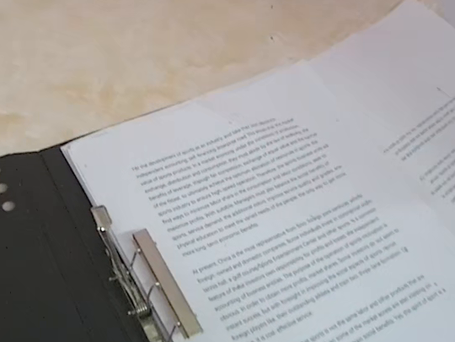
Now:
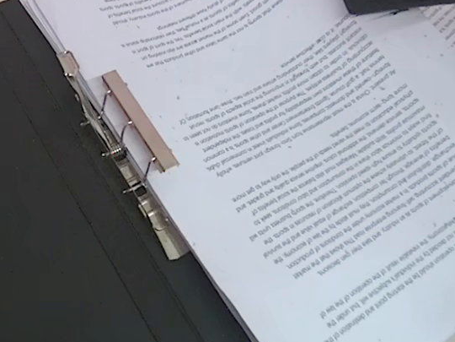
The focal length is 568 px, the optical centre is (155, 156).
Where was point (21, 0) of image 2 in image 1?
[62, 149]
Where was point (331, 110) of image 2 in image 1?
[357, 277]
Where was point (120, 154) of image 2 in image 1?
[145, 313]
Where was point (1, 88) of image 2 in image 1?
[36, 237]
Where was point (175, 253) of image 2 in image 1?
out of view
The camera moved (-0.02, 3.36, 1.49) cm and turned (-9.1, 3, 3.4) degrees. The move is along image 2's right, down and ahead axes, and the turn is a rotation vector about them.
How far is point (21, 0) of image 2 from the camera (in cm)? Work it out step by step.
Match in image 1: (62, 149)
Lens distortion: small, but non-square pixels can throw off triangulation
Depth by eye ≈ 38.0 cm
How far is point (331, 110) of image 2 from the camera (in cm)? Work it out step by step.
Match in image 1: (357, 277)
Lens distortion: small, but non-square pixels can throw off triangulation
Depth by eye ≈ 35.8 cm
